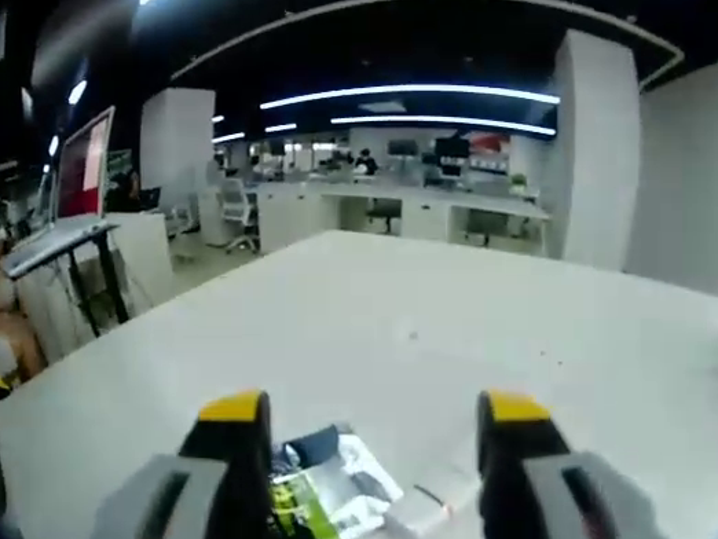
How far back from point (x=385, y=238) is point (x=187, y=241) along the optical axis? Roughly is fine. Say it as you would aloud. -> One hundred twelve inches
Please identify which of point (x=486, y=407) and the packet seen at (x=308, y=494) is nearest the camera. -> Point (x=486, y=407)
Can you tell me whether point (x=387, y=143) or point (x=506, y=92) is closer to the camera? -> Point (x=506, y=92)
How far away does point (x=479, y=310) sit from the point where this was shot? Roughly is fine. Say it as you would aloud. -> Nineteen inches
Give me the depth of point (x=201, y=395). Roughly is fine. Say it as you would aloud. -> Eleven inches
